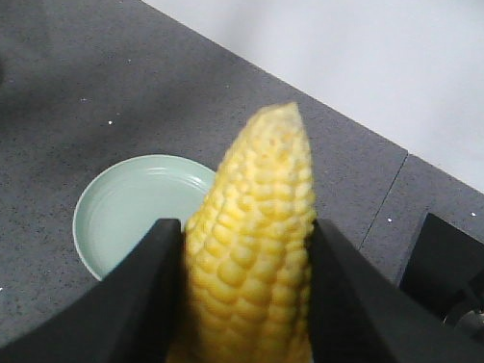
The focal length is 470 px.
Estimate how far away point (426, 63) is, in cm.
68.7
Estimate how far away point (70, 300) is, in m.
0.491
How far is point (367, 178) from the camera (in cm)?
71.3
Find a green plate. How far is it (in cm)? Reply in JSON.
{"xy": [144, 189], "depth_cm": 59.7}
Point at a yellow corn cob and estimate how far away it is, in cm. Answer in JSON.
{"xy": [242, 332], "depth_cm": 10.7}
